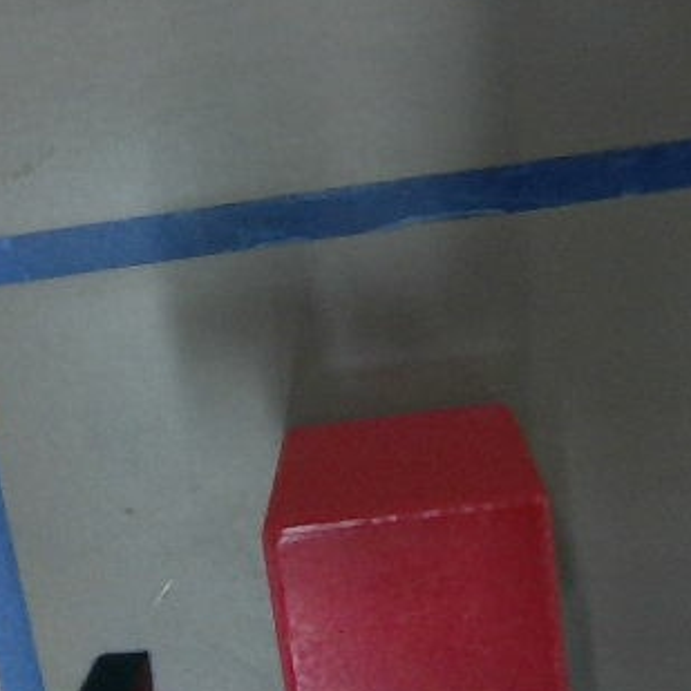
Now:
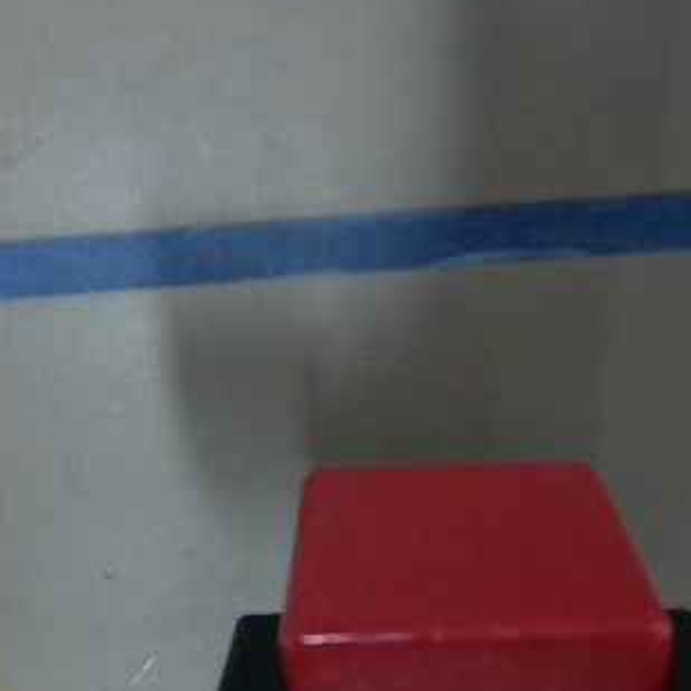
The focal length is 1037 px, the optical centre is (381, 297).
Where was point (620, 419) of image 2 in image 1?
[545, 350]
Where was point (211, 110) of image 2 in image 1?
[189, 115]
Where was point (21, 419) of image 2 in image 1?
[49, 381]
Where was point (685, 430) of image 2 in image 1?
[601, 356]
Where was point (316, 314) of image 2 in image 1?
[286, 277]
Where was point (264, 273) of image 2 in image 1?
[241, 246]
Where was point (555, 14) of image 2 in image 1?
[460, 18]
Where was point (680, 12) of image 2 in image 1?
[561, 9]
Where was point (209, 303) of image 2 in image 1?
[197, 273]
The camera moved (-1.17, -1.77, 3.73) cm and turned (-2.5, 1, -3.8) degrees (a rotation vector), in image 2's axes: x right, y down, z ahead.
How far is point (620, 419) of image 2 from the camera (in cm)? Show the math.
Match in image 1: (545, 350)
Lens distortion: small
Corrected for the turn = (545, 350) rotated by (2.5, -1, 3.8) degrees = (524, 315)
Parallax in y = 315 - 419 = -104 px
Pixels from centre = 315 - 297 = 18 px
Depth = (focal length * move down - pixels from centre * move ahead) / parallax = (1037 * (-1.77) - 18 * 3.73) / (-104) = (-1835.49 - 67.14) / (-104) = -1902.63 / (-104) = 18.3 cm
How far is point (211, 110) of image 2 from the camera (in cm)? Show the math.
Match in image 1: (189, 115)
Lens distortion: small
Corrected for the turn = (189, 115) rotated by (2.5, -1, 3.8) degrees = (183, 54)
Parallax in y = 54 - 110 = -56 px
Pixels from centre = 54 - 297 = -243 px
Depth = (focal length * move down - pixels from centre * move ahead) / parallax = (1037 * (-1.77) - (-243) * 3.73) / (-56) = (-1835.49 - (-906.39)) / (-56) = -929.1 / (-56) = 16.6 cm
